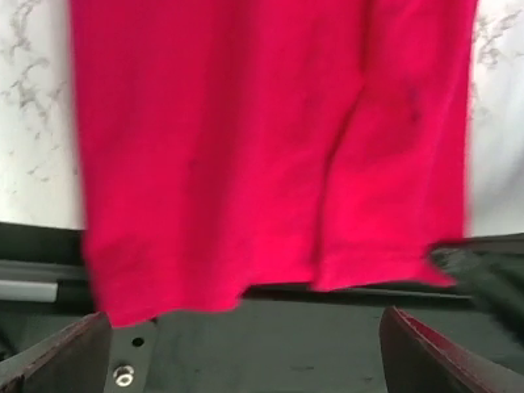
sideways move needed to align with the red cloth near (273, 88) (cm)?
Right by 1.4 centimetres

How far is it, along the gripper's heading, from the fingertips to the red cloth (cm)?
12.6 centimetres

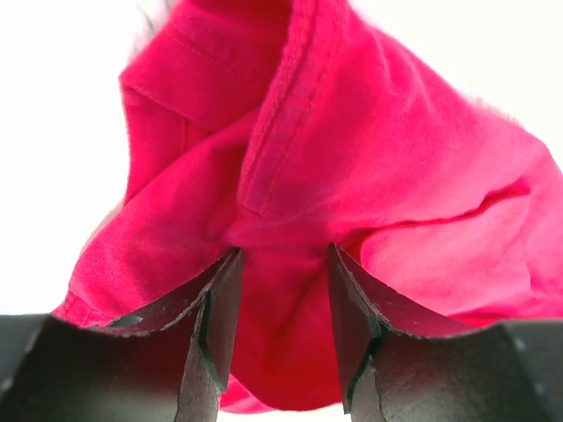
How far is it, along the gripper's heading, from the fingertips to the red cloth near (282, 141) (cm)?
1.3 centimetres

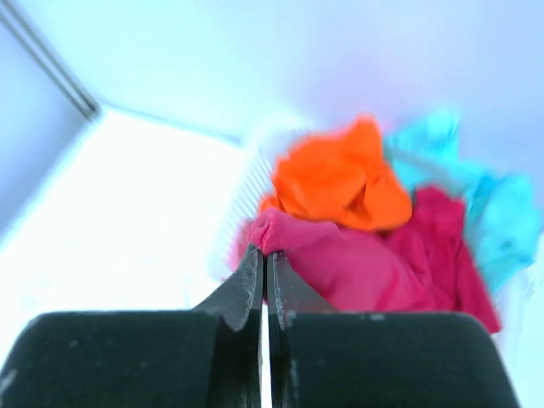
How far is it, along the gripper's heading, from the fingertips to the red cloth near (416, 269) (cm)?
9.9 centimetres

